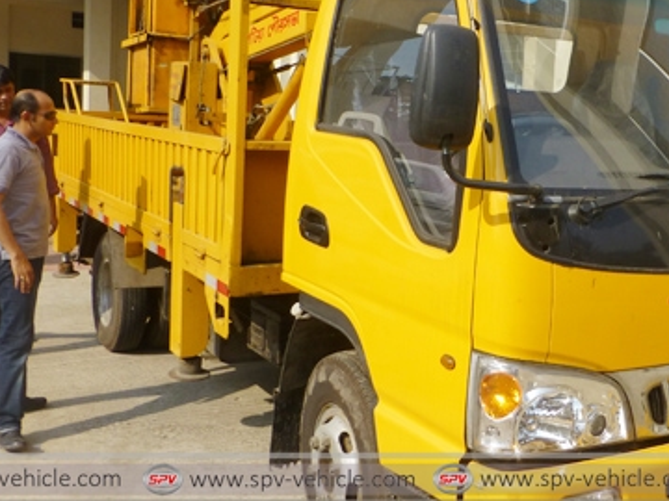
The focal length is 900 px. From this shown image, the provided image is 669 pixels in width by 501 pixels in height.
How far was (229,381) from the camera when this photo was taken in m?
5.81

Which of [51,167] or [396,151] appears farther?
[51,167]

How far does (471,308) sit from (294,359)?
1.27 meters

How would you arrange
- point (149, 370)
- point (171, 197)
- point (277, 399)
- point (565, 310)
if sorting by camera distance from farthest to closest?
point (149, 370)
point (171, 197)
point (277, 399)
point (565, 310)

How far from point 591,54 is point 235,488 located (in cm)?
253

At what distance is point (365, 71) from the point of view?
133 inches

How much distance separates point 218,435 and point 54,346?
2.24 m

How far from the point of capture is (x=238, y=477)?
435 cm

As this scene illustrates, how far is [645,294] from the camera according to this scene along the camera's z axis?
2513 mm

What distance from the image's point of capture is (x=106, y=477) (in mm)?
4388

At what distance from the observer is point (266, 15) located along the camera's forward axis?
5.18 meters

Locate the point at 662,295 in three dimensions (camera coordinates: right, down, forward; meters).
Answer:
(0.94, 0.13, 2.53)

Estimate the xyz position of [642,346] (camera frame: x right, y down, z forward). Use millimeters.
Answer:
(880, 276, 2534)

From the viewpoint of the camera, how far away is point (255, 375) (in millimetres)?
5906

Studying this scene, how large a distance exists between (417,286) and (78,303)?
5.81 m

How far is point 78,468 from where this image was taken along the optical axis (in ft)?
14.7

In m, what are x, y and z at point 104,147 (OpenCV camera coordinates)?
(-1.52, -0.70, 6.20)

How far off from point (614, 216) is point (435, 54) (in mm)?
690

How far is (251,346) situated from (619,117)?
214cm

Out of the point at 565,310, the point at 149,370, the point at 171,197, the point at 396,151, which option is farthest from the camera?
the point at 149,370

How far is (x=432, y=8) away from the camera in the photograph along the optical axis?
3024 millimetres

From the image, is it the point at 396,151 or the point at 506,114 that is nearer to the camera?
the point at 506,114
